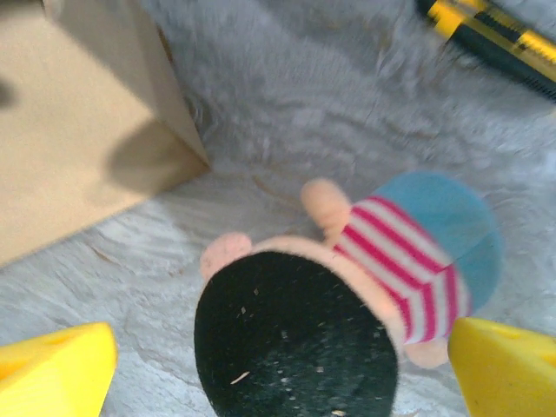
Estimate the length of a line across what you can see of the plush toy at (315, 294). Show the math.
Real span ~ 14.6 cm
Endpoints: (202, 294), (491, 294)
Span in pixels = 491 - 202 = 289 px
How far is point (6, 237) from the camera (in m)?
0.221
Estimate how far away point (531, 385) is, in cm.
6.5
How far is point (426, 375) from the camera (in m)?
0.216
